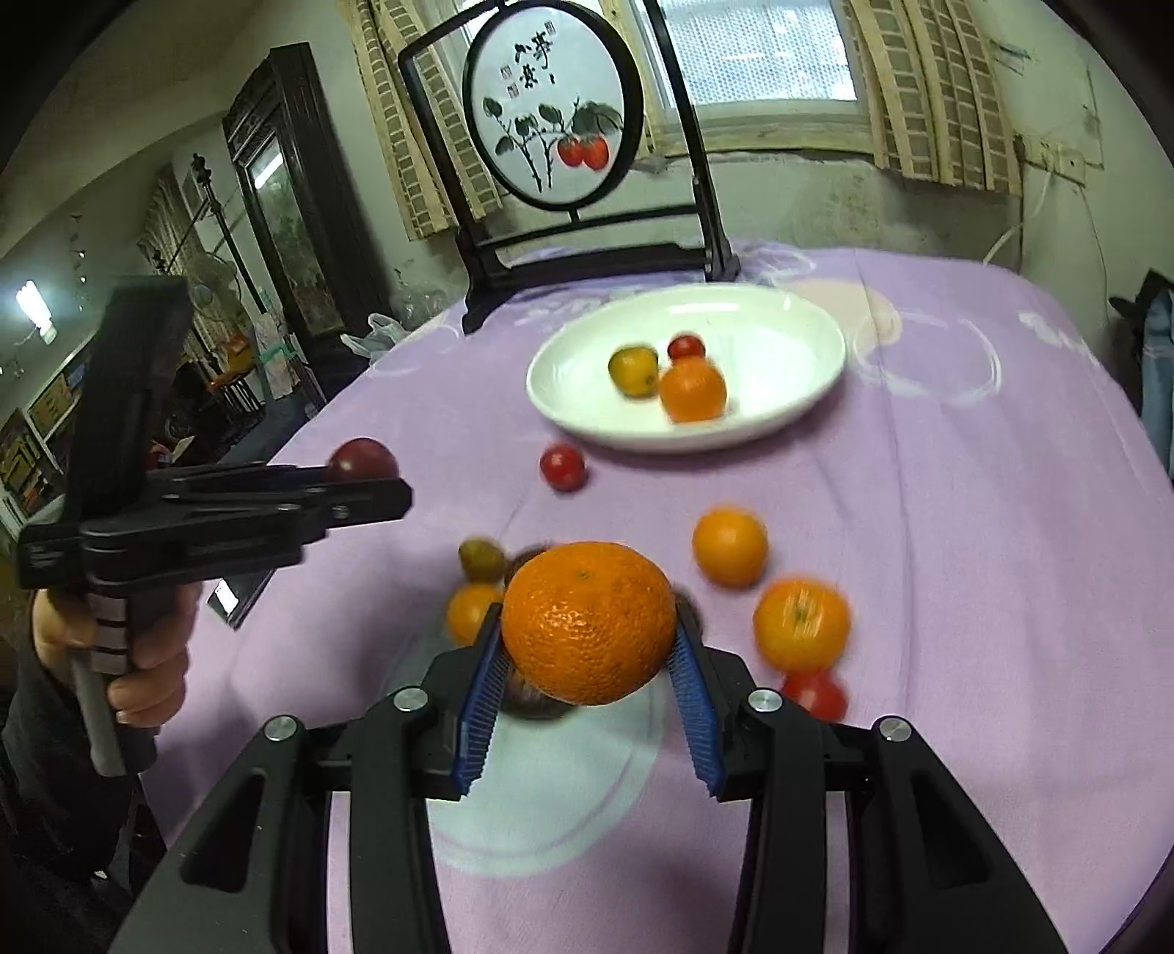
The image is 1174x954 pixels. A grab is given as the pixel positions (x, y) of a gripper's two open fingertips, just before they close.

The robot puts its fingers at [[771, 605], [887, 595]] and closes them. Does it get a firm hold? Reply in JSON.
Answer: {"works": false, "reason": "misses"}

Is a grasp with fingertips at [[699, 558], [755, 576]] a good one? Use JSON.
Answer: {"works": false, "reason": "too_narrow"}

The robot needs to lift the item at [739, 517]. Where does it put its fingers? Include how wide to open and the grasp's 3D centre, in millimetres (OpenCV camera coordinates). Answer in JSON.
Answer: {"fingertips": [[673, 563], [787, 556]], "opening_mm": 57, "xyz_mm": [69, 29, 213]}

